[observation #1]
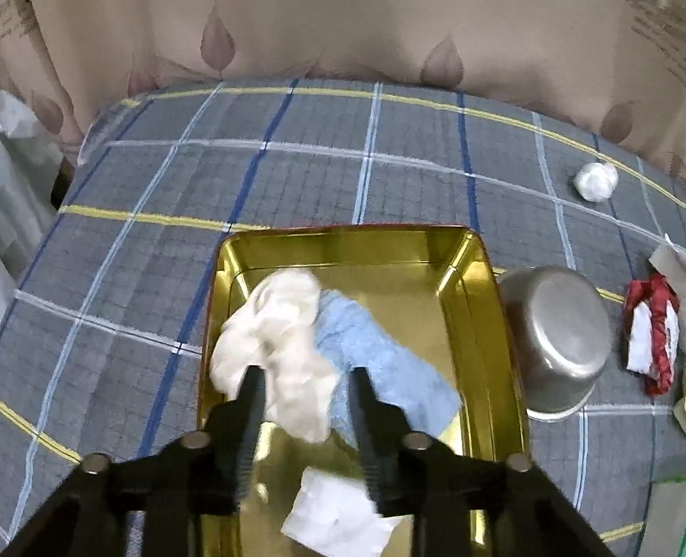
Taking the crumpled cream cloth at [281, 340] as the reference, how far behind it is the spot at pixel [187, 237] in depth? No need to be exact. 96 millimetres
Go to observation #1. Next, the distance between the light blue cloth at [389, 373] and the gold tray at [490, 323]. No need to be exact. 75 millimetres
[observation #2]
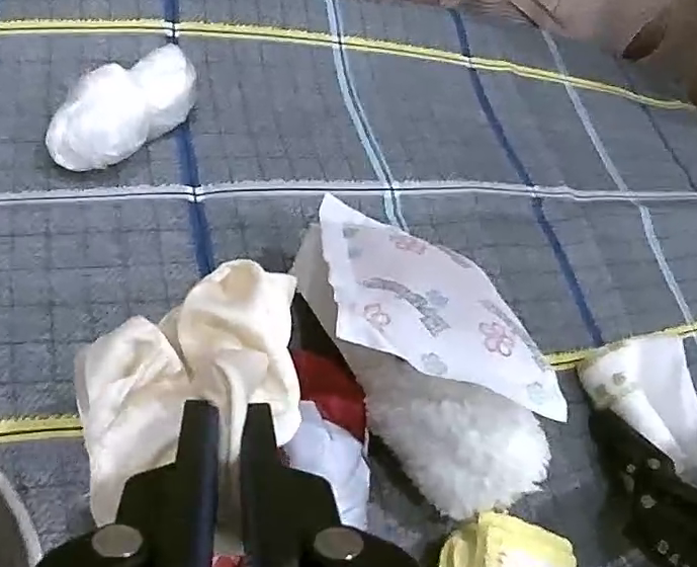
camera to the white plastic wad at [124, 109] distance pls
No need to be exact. 252 millimetres
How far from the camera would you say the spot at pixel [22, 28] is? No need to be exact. 277 millimetres
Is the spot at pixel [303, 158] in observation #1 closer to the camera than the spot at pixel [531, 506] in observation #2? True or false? false
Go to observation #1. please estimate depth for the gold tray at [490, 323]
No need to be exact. 202 millimetres
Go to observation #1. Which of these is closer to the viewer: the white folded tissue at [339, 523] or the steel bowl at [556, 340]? the white folded tissue
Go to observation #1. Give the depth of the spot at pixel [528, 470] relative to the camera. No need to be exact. 66 millimetres
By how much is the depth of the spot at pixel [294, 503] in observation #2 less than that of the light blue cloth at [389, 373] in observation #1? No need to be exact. 91 millimetres
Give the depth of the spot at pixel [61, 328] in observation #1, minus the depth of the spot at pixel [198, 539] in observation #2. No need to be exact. 133 millimetres
